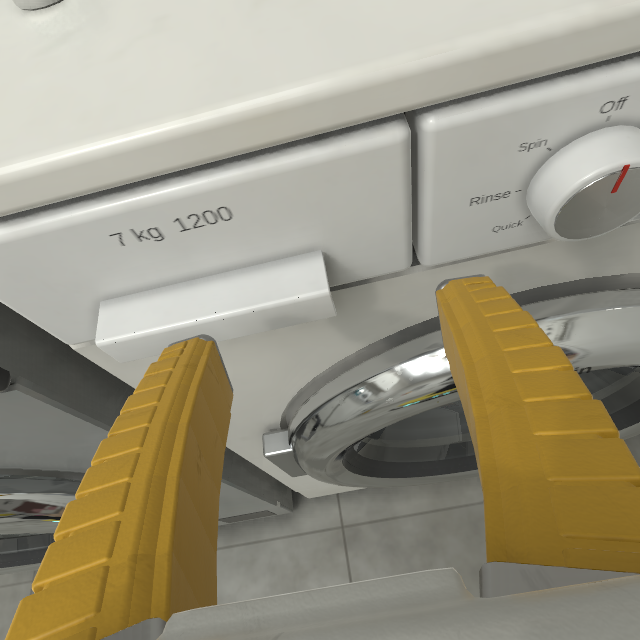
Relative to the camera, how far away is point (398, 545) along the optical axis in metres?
0.829

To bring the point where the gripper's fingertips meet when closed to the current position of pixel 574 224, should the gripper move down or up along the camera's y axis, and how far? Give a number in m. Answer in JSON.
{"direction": "up", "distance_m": 0.052}

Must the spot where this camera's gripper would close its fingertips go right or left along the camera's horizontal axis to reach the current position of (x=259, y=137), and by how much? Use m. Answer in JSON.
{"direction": "left", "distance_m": 0.026}

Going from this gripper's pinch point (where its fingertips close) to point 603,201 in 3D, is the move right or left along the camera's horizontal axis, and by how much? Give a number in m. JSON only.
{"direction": "right", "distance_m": 0.117}

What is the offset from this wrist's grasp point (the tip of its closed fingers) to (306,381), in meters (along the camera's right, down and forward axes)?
(-0.015, 0.042, 0.205)

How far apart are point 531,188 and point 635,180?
0.038 meters

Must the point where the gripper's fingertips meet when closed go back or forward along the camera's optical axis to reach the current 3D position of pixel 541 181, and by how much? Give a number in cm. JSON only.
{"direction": "forward", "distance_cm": 2.5}

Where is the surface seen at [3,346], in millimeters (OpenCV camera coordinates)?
(-189, 16, 265)

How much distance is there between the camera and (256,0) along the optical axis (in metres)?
0.188

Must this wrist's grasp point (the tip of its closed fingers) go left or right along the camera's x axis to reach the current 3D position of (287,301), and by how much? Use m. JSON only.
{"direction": "left", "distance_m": 0.019}

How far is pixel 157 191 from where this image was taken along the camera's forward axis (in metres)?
0.180

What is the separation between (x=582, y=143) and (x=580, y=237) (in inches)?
1.81

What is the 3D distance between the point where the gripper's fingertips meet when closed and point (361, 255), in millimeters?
78

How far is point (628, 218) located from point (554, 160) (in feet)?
0.157

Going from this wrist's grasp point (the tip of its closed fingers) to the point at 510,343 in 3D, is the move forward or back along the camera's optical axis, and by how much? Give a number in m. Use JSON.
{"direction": "back", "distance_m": 0.061}

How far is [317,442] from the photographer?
15.23 inches

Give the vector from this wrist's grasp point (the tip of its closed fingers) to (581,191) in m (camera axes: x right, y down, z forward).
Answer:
(0.103, -0.062, 0.013)

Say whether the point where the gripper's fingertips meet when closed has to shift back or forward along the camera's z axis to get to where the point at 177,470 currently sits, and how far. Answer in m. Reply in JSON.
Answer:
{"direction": "back", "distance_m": 0.072}

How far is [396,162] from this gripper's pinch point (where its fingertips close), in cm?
8.0

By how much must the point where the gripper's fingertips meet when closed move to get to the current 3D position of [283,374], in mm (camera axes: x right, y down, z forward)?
(-33, 34, 186)
